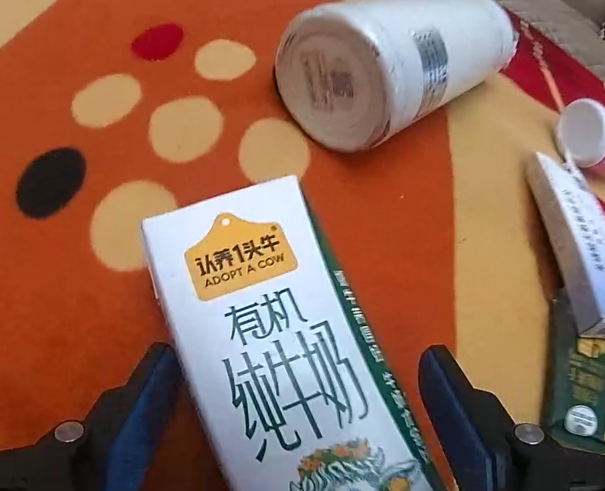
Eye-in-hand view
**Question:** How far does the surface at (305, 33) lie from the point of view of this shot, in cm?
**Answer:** 14.9 cm

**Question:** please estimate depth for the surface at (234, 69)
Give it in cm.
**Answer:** 19.2 cm

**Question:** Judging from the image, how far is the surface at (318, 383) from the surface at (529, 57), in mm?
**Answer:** 386 mm

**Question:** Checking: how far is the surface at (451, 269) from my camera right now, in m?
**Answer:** 0.171 m

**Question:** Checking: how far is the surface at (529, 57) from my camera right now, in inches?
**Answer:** 12.9 in

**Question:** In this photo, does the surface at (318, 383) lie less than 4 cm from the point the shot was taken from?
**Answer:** no

